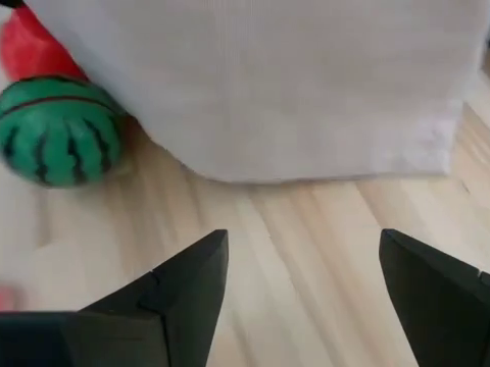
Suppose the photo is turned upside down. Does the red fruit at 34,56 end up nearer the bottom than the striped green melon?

yes

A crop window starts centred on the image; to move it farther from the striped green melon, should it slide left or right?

right

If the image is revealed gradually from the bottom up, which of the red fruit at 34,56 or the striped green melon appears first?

the striped green melon

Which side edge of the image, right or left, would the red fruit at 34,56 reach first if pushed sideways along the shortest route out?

left

